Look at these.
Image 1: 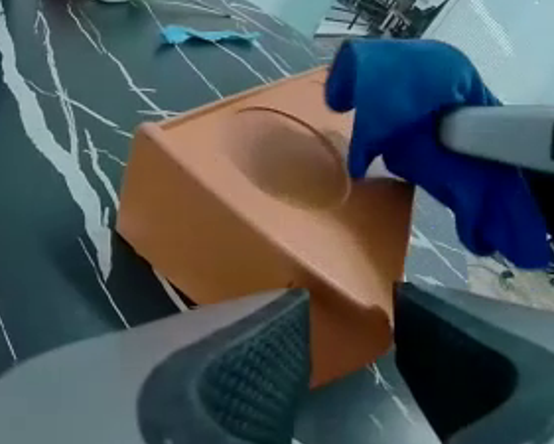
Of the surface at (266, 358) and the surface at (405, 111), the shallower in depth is the surface at (266, 358).
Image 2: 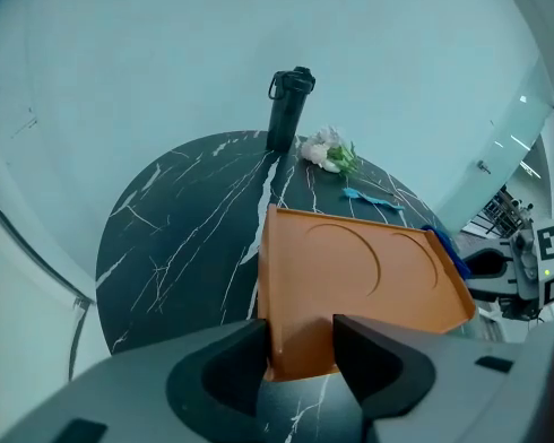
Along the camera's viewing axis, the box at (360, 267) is 12.7 cm out.
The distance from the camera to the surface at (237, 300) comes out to 16.8 cm.
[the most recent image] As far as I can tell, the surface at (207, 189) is 28.6 cm from the camera.
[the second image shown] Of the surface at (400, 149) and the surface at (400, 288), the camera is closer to the surface at (400, 288).
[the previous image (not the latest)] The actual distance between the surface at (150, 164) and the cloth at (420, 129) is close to 13.1 cm.
